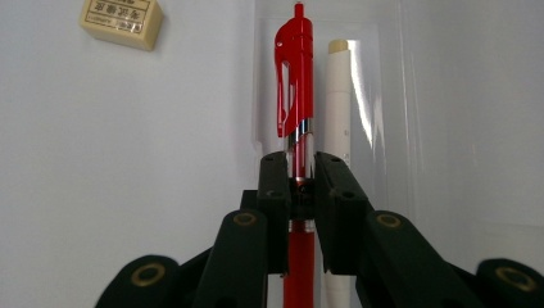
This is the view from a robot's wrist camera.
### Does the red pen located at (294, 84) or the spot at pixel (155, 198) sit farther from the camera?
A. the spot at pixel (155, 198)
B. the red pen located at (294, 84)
A.

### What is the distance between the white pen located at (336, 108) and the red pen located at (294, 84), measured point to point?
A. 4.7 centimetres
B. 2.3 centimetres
A.

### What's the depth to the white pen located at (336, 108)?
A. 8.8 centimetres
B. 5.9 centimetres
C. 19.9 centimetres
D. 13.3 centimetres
D.

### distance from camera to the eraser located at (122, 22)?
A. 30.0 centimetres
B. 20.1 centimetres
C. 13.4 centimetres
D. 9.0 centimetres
C.

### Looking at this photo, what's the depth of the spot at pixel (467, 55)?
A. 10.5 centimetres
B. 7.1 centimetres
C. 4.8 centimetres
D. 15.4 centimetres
D.

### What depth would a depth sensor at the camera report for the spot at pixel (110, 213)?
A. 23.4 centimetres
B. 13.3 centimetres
B.

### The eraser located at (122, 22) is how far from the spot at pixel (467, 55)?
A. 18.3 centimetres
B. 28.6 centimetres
A.

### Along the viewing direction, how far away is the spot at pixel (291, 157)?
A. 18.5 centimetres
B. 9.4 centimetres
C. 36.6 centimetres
B.

